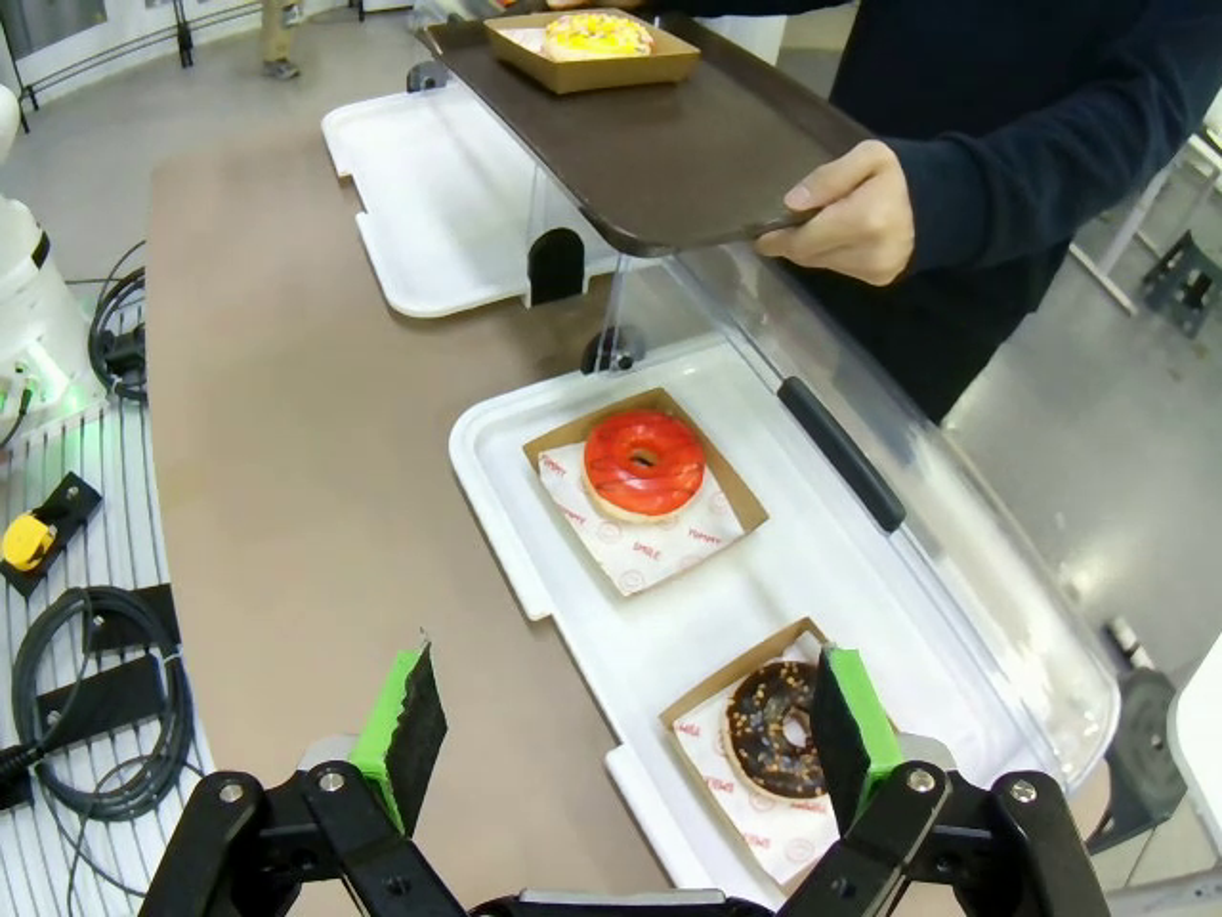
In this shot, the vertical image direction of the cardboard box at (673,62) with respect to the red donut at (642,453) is up.
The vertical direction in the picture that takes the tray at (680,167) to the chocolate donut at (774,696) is down.
